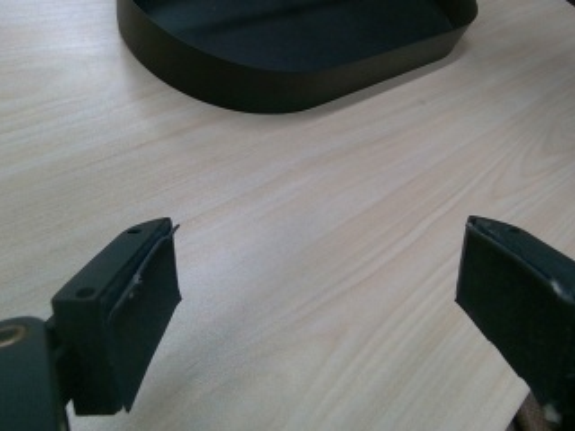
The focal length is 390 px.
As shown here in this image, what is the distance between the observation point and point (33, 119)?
17.1cm

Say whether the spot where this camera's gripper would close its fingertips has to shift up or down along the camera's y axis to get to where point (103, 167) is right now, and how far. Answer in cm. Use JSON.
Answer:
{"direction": "up", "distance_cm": 2.8}

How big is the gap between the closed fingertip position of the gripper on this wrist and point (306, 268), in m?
0.06

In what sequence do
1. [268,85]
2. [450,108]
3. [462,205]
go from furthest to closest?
[450,108] > [462,205] > [268,85]

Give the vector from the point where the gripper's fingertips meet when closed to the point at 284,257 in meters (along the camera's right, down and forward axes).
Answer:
(-0.009, 0.011, 0.058)

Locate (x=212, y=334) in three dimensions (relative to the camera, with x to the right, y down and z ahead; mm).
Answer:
(-28, 44, 144)

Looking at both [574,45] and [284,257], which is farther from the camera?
[574,45]

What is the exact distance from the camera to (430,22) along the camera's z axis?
0.34 m

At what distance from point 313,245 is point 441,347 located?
0.232ft

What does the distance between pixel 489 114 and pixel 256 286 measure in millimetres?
230

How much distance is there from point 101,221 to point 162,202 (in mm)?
26

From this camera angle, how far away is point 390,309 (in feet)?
0.57

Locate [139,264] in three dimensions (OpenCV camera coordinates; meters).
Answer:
(-0.030, 0.010, 0.077)

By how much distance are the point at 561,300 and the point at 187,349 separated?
11.5cm

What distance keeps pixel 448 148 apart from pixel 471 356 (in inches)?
5.22

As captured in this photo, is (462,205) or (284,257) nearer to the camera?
(284,257)

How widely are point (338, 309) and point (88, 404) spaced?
0.11 m

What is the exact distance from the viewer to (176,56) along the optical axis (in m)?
0.19

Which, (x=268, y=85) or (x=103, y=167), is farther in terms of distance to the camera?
(x=268, y=85)

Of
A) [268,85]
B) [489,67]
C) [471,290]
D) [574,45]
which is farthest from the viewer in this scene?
[574,45]

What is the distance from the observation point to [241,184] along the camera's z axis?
18.6 centimetres

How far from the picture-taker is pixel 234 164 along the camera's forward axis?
19.1 centimetres

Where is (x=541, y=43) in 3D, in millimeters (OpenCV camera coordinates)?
(254, -171, 391)

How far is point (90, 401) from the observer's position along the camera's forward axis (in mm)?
68

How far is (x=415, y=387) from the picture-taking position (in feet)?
0.51

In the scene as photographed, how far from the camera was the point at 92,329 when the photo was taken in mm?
64

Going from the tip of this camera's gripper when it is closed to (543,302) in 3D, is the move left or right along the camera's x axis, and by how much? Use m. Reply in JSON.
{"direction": "right", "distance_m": 0.039}
